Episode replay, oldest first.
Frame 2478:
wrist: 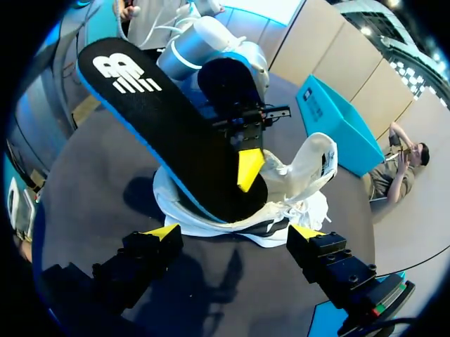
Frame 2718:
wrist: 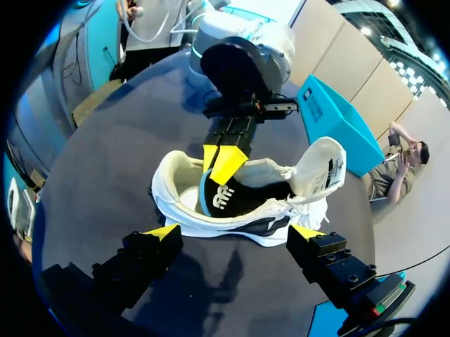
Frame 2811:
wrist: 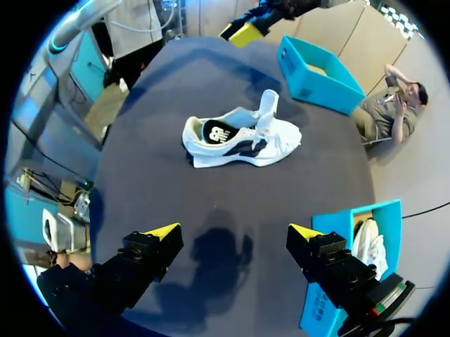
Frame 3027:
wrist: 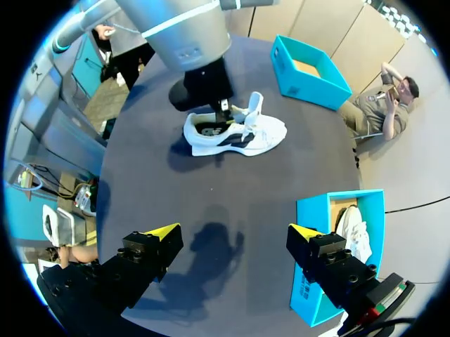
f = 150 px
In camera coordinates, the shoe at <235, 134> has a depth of 0.346 meters.
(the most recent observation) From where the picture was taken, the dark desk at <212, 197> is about 0.382 meters away.
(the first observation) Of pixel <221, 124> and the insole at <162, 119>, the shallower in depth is the insole at <162, 119>.
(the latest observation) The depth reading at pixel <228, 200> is 0.385 meters.
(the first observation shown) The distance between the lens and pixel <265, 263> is 0.205 meters.
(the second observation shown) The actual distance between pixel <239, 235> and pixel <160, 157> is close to 0.193 meters.
